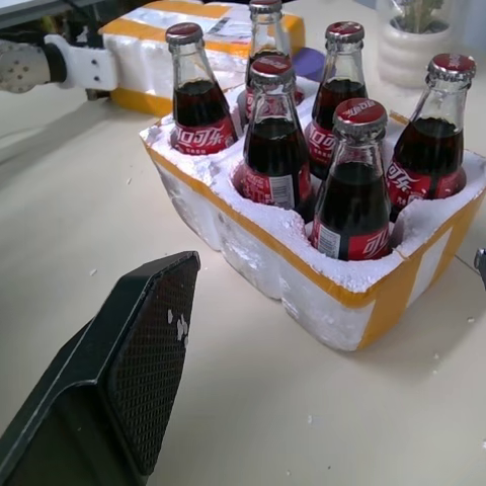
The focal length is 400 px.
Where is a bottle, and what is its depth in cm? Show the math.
Position in the image: (423, 171)
Endpoints: (424, 198), (436, 56)
Apparent size = sqrt((436 - 424)^2 + (198 - 56)^2) = 143 px
Actual size: about 9.0 cm
Distance from the camera = focal length * actual size / apparent size = 400 * 9.0 / 143 = 25.2 cm
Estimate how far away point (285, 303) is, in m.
0.314
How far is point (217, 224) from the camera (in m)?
0.324
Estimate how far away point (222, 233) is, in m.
0.329
